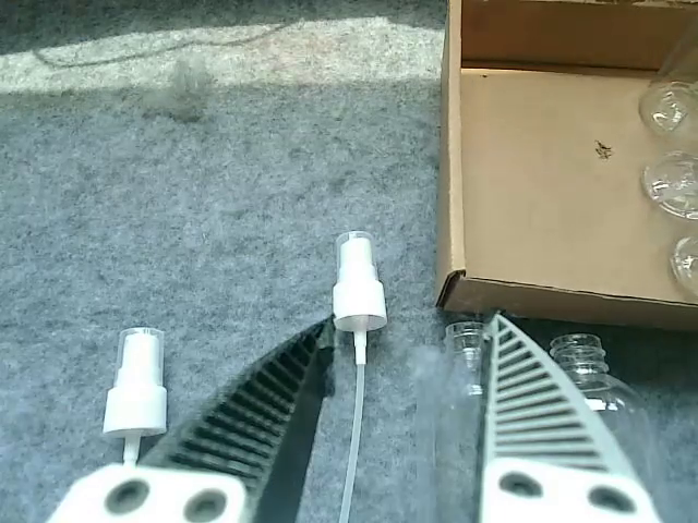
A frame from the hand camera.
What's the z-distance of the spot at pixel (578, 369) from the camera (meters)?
0.184
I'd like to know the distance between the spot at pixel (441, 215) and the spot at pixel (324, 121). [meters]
0.090
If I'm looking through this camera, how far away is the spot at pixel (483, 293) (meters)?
0.190
